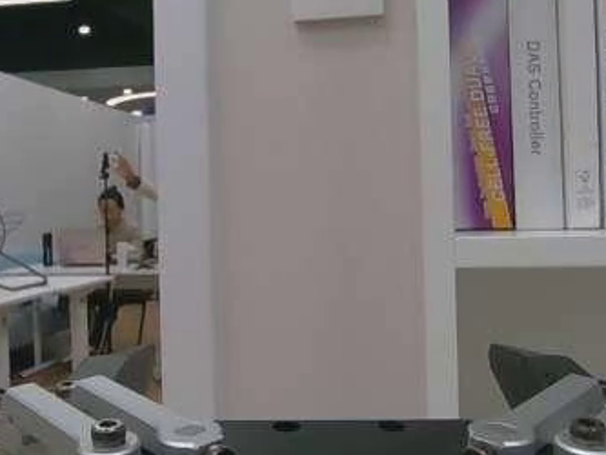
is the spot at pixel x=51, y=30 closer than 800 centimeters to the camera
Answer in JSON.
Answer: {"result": true}
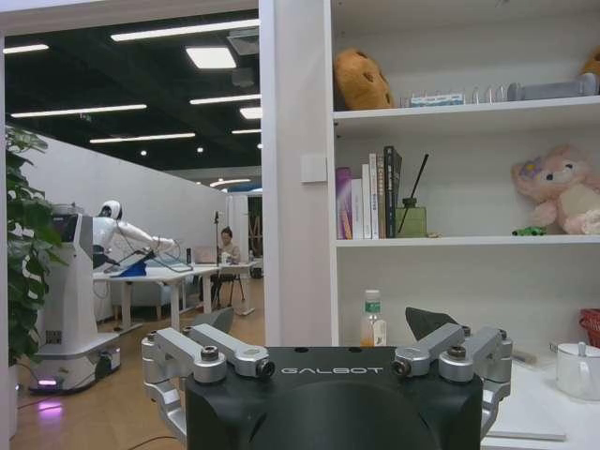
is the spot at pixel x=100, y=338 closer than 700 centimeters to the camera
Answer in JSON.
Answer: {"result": true}
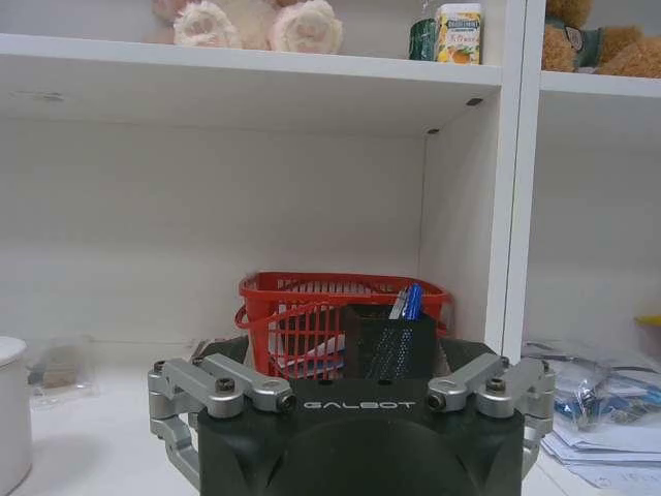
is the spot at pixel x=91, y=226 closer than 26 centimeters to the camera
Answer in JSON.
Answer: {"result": false}
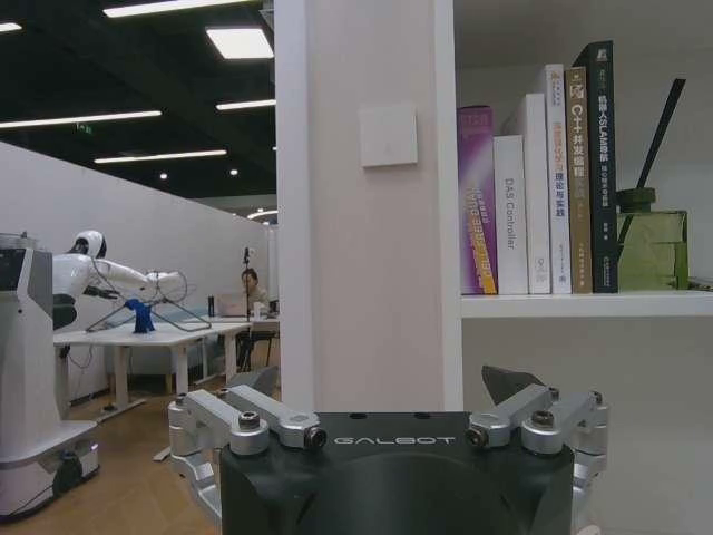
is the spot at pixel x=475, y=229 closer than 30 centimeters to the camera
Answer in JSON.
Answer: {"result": false}
